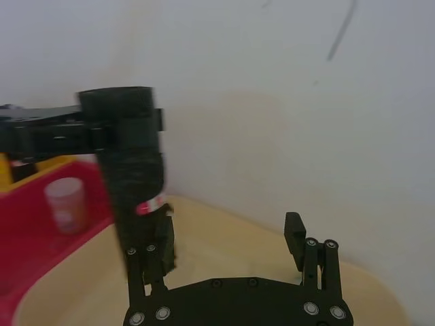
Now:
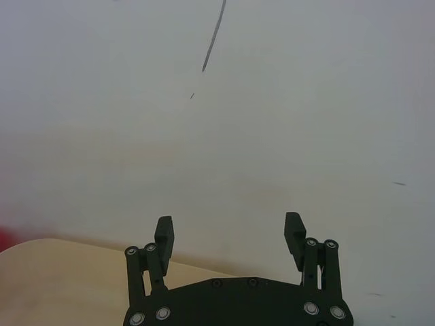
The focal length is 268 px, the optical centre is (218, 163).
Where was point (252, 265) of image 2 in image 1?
[356, 254]
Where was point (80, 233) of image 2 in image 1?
[205, 198]
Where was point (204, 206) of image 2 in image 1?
[316, 186]
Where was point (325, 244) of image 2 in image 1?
on the gripper
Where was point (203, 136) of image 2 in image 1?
[325, 119]
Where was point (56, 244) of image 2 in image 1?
[188, 202]
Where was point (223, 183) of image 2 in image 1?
[338, 164]
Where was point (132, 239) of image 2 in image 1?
[245, 210]
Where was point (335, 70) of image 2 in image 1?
out of view
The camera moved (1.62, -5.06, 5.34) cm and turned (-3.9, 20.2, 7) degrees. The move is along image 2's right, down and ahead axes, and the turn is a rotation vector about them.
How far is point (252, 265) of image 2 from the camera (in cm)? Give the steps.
Match in image 1: (356, 254)
Lens distortion: small
Without the rotation = (356, 254) rotated by (3.9, -20.2, -7) degrees = (257, 216)
Disparity in y = 216 - 265 = -49 px
Pixels from centre = 216 - 163 = 53 px
Depth = (focal length * move down - pixels from centre * move ahead) / disparity = (268 * (-5.06) - 53 * 5.34) / (-49) = (-1356.08 - 283.02) / (-49) = -1639.1 / (-49) = 33.5 cm
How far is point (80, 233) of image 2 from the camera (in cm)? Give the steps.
Match in image 1: (205, 198)
Lens distortion: small
Without the rotation = (205, 198) rotated by (3.9, -20.2, -7) degrees = (109, 189)
Disparity in y = 189 - 233 = -44 px
Pixels from centre = 189 - 163 = 26 px
Depth = (focal length * move down - pixels from centre * move ahead) / disparity = (268 * (-5.06) - 26 * 5.34) / (-44) = (-1356.08 - 138.84) / (-44) = -1494.92 / (-44) = 34.0 cm
